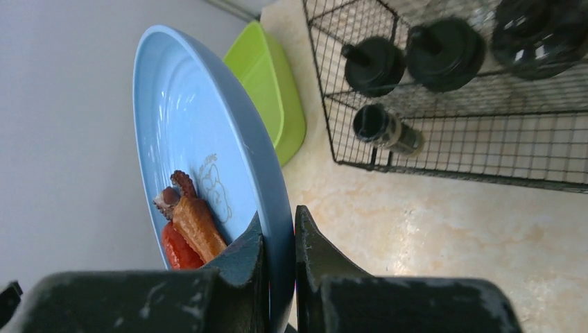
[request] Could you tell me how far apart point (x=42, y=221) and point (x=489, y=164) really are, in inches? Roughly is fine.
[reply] 33 inches
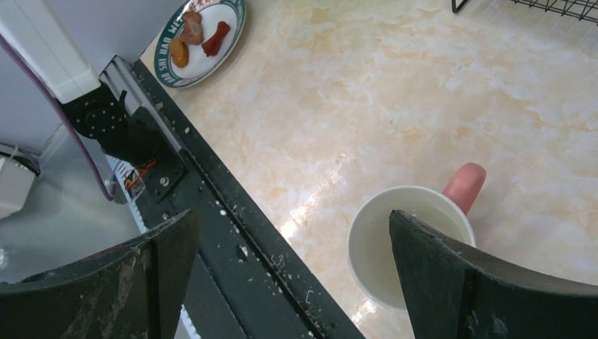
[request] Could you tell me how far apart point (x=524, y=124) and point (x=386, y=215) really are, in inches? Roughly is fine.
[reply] 7 inches
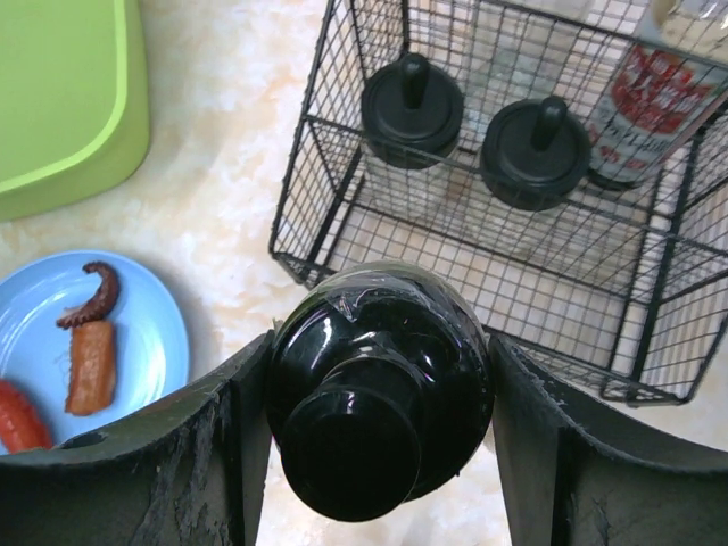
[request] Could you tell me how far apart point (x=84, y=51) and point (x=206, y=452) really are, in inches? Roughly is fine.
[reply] 22 inches
